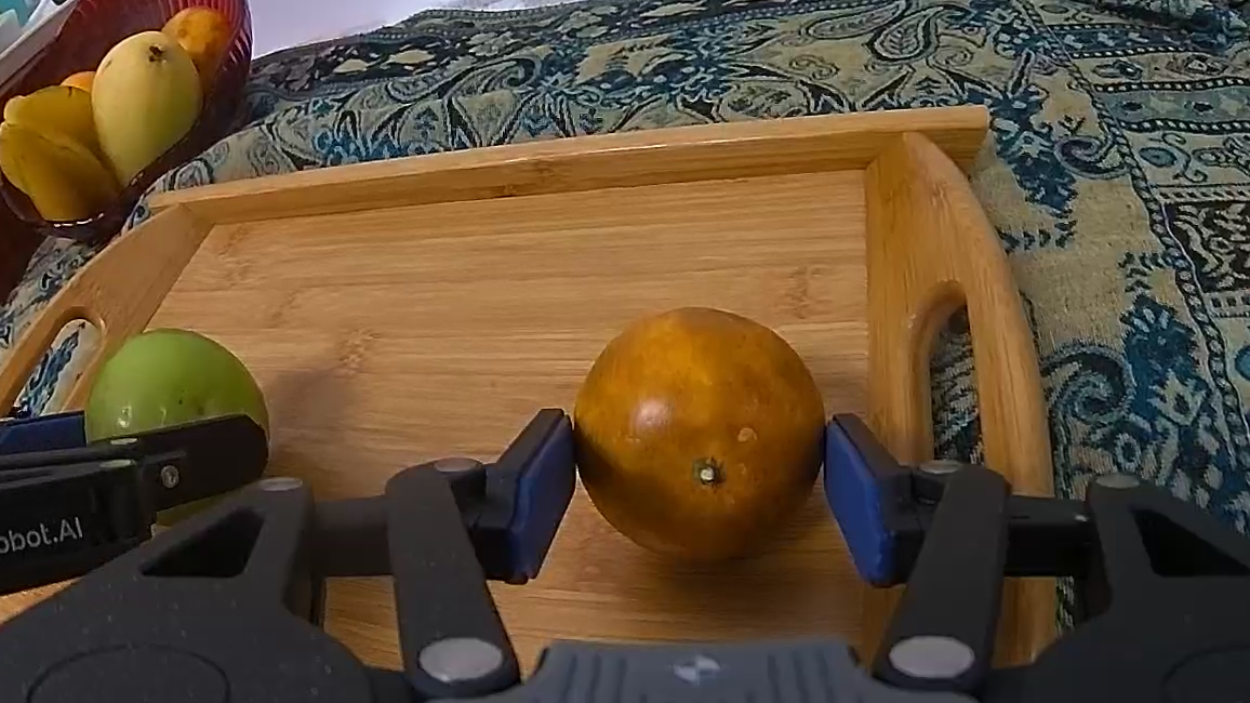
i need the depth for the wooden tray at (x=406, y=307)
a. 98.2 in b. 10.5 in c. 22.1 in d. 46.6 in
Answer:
b.
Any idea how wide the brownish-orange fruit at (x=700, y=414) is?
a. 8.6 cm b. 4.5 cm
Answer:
b.
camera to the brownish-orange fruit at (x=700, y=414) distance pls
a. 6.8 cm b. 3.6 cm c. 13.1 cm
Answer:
c.
